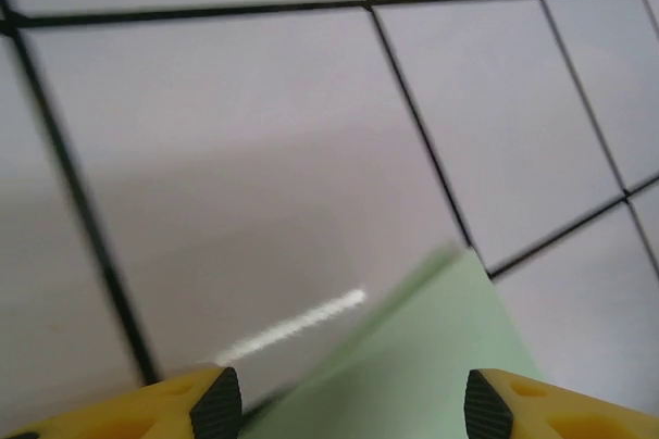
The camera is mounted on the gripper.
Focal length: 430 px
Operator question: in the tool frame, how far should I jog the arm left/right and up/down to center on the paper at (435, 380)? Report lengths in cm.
In gripper coordinates, pointing the fingers straight at the paper at (435, 380) calls for a shift of 2.4 cm right and 2.1 cm down.
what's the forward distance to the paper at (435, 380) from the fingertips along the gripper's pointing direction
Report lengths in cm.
The forward offset of the paper at (435, 380) from the gripper's fingertips along the gripper's pointing direction is 2.3 cm.
